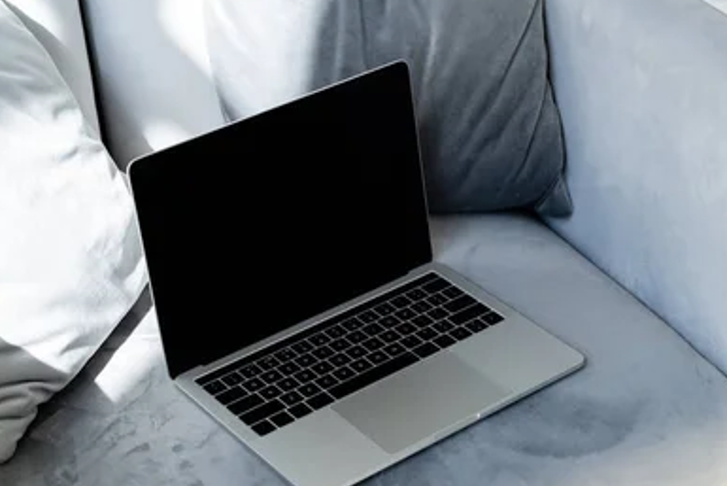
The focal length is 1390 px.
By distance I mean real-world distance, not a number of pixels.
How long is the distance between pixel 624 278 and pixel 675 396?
0.66ft

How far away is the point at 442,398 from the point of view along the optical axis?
127 centimetres

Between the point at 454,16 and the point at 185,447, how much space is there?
53cm

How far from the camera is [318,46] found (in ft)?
4.66

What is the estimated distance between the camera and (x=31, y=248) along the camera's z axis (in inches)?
49.1

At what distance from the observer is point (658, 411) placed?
127cm

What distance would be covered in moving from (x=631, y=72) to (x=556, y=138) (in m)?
0.15

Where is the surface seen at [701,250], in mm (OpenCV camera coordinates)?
(321, 7, 1329)

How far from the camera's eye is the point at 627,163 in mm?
1410

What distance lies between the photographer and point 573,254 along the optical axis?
148cm

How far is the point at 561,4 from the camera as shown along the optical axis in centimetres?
148

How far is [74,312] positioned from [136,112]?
0.99ft

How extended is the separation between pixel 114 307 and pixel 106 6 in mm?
353

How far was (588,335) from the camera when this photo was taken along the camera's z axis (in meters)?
1.35

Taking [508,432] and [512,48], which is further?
[512,48]

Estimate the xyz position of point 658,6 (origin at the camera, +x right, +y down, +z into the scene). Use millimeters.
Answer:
(286, -230, 1364)

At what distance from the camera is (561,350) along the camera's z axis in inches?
51.9

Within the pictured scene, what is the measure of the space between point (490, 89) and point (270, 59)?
236mm

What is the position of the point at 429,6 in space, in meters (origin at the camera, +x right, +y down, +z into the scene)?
(0.07, -0.24, 1.44)

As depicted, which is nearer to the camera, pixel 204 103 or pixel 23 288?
pixel 23 288
